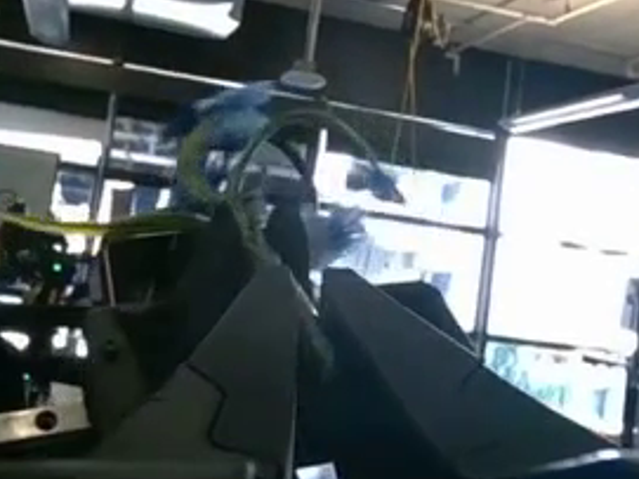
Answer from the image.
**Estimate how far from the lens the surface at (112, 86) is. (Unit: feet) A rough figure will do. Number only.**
14

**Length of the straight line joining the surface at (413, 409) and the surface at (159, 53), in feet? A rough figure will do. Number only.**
15

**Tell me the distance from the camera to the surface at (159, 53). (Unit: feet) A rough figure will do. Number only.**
15

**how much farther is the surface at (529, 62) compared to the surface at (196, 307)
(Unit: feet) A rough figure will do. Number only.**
16

